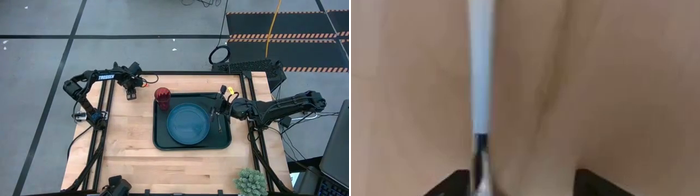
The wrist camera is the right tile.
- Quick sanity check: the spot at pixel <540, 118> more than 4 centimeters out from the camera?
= Yes
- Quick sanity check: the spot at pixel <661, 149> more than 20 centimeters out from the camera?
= No
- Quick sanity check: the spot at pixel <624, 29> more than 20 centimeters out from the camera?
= No
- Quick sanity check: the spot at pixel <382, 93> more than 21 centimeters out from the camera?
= No
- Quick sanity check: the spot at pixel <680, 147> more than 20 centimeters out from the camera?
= No
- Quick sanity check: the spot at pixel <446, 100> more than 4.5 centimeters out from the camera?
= Yes
